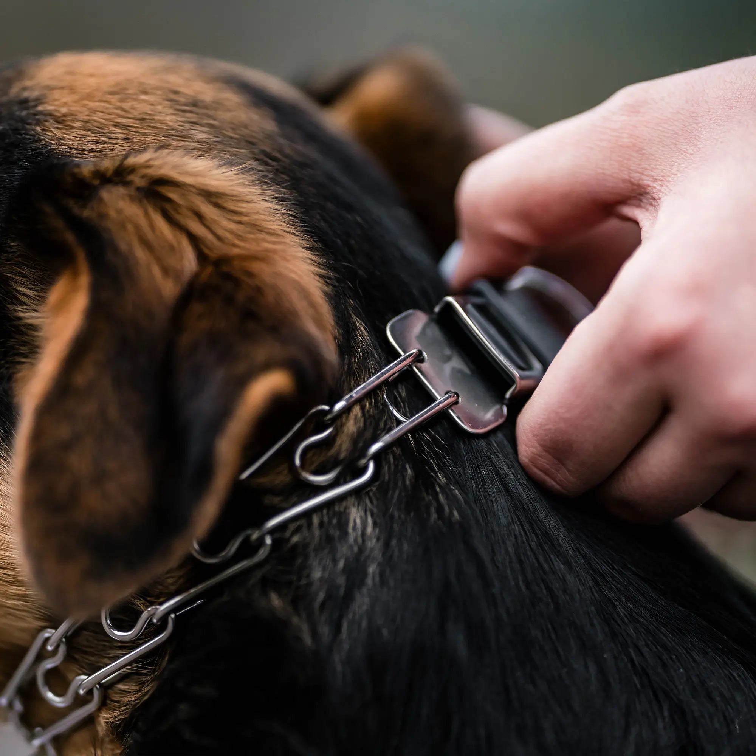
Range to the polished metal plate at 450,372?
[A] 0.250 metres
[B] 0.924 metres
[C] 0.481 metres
[A] 0.250 metres
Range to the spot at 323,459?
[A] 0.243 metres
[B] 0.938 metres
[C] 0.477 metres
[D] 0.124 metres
[A] 0.243 metres
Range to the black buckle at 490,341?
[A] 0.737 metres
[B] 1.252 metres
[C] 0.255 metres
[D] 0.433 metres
[C] 0.255 metres
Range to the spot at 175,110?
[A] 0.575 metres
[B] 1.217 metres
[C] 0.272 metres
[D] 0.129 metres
[C] 0.272 metres
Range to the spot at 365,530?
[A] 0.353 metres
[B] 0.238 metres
[B] 0.238 metres
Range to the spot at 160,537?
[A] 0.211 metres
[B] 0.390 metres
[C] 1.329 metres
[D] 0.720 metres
[A] 0.211 metres
